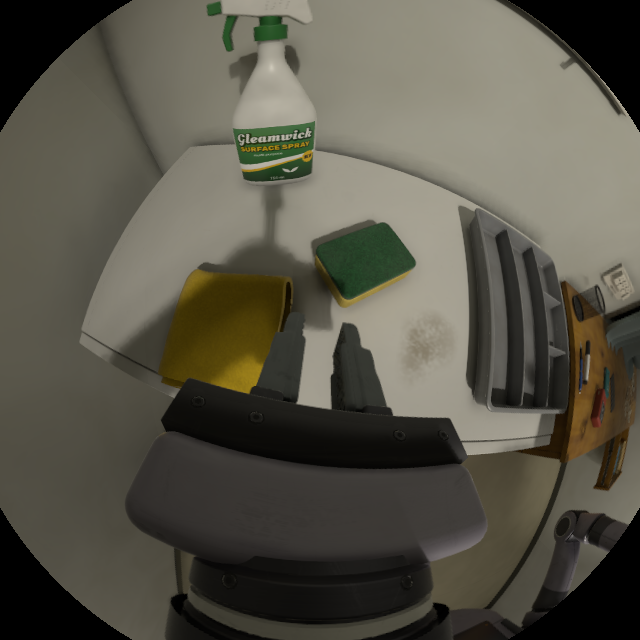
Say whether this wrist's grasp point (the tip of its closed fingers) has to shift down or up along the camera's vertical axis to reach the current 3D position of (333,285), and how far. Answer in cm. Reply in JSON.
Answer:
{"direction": "up", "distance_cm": 4.4}

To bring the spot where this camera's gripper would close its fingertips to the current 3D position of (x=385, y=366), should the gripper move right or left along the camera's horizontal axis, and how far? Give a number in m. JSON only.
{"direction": "right", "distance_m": 0.068}

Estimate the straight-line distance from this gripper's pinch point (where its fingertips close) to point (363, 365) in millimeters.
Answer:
53

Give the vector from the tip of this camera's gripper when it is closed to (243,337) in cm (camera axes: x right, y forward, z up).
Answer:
(-7.0, 4.5, -0.6)

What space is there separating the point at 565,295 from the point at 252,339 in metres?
0.782

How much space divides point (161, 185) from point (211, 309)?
0.973 feet

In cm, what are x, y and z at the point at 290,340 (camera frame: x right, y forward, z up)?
(-1.5, 11.2, -1.0)

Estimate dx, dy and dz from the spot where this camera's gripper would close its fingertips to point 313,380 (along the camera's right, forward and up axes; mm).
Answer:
(-6, 59, -48)

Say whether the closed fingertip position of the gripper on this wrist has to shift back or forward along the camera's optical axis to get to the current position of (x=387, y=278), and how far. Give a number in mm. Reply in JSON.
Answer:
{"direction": "forward", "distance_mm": 59}

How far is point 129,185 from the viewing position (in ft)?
1.001

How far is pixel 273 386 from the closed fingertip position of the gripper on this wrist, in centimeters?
7.6

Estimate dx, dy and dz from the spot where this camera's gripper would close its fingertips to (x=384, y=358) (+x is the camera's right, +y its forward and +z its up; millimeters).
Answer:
(67, 69, -29)

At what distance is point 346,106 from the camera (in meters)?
0.226

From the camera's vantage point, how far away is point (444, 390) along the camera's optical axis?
0.712ft

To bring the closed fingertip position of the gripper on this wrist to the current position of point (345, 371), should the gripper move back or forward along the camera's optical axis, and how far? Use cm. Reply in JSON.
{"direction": "back", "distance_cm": 5.1}

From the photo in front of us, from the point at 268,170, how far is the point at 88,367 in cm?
55.5

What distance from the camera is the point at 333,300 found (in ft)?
0.773

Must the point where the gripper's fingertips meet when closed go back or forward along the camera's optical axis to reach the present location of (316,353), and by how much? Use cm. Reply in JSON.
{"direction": "forward", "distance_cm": 6.6}

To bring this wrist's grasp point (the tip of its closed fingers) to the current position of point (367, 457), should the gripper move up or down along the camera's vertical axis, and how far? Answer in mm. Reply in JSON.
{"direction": "down", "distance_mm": 26}

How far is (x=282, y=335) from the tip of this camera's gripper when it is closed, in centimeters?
4.3
